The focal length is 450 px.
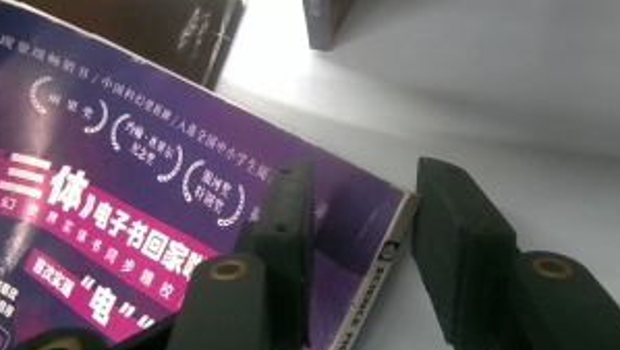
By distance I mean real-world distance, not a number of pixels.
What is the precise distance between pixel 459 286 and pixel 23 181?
16.1 centimetres

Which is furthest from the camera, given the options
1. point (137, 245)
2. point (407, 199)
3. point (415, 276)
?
point (137, 245)

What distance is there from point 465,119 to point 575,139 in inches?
1.03

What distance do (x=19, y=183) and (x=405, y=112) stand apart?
14.1 cm

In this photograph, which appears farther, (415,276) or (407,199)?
(415,276)

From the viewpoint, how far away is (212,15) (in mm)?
172

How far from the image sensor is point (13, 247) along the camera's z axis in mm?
166

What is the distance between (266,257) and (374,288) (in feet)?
0.165

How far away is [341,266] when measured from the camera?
11.5 cm

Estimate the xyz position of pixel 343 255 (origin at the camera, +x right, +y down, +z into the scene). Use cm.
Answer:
(0.9, 2.1, 11.5)

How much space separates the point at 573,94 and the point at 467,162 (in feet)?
0.095

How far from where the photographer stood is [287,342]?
0.075 m

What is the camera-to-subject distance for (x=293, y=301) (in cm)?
7.3

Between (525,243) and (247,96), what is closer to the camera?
(525,243)

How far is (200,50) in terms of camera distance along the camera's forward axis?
171 mm

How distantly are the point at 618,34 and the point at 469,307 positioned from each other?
0.078 metres

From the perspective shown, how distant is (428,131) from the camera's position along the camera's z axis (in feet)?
0.395

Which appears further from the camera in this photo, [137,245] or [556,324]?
[137,245]

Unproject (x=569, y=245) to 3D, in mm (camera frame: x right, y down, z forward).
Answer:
(57, 16, 98)

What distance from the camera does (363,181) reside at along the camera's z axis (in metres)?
0.099

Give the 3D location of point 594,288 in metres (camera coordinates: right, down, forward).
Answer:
(0.039, 0.016, 0.060)

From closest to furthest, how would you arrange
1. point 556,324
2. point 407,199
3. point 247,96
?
point 556,324
point 407,199
point 247,96

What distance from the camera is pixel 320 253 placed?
4.35 inches
